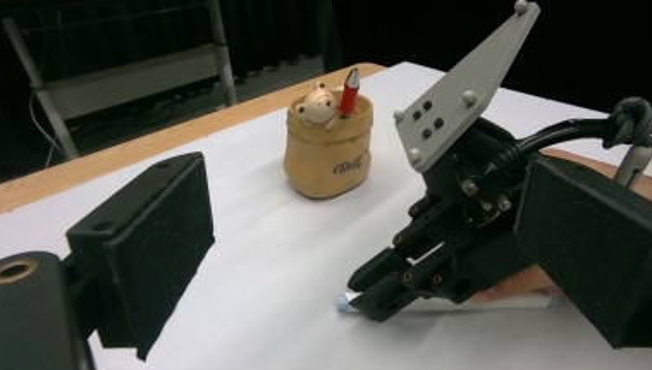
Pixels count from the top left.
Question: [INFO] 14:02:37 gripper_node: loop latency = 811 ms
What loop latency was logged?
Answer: 811 ms

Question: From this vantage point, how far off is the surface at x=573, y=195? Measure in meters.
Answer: 0.081 m

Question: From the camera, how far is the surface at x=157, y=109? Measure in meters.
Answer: 2.164 m

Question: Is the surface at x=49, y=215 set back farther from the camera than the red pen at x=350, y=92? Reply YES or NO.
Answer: YES

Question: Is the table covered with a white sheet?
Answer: Yes, a white sheet covers most of the table.

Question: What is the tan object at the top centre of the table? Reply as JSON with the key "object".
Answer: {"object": "bag-shaped pen holder"}

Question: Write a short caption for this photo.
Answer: Black grippers over a white-covered table

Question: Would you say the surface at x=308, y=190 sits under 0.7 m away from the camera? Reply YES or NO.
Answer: YES

